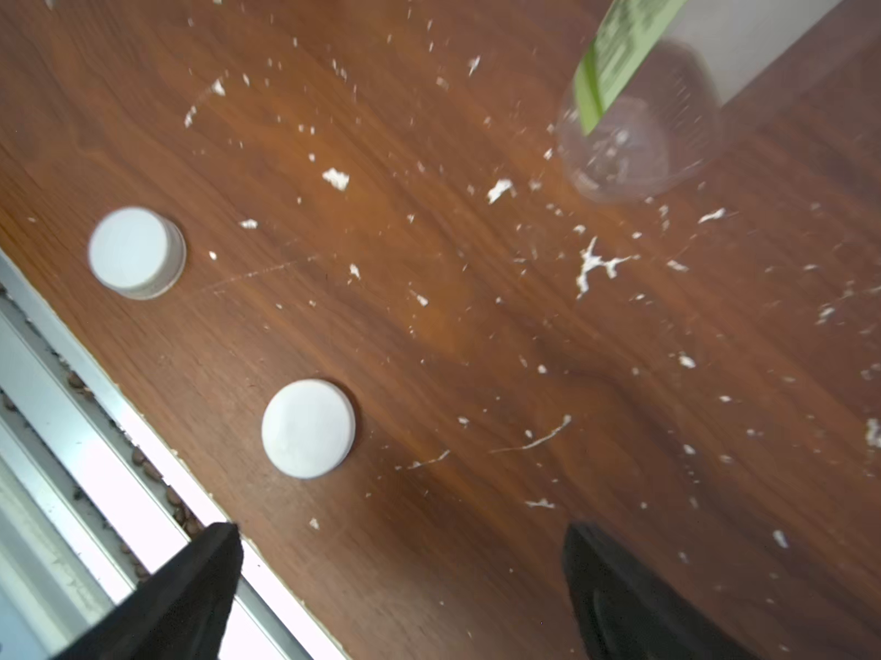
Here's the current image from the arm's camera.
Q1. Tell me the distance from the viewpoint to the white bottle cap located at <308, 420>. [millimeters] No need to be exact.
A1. 170 millimeters

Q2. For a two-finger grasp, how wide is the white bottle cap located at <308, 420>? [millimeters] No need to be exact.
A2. 42 millimeters

